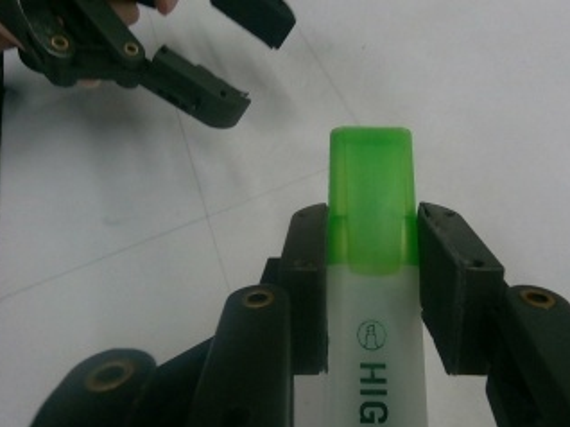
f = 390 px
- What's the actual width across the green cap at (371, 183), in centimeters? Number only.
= 1.9
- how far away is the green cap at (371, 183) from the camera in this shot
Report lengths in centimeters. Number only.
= 8.8
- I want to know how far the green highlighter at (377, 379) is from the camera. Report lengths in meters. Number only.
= 0.074
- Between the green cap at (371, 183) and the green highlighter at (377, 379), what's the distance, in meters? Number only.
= 0.041
